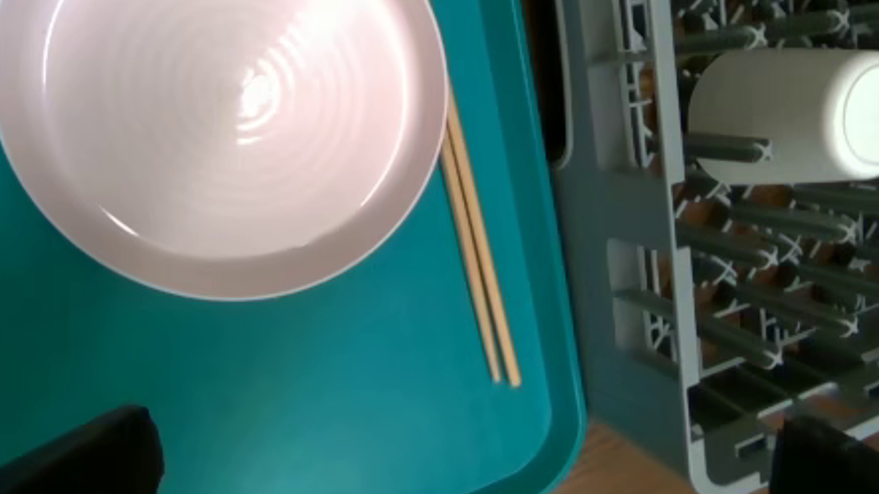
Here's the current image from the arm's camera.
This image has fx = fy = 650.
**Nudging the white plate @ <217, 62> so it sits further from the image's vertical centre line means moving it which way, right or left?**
left

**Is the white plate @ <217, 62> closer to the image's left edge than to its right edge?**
yes

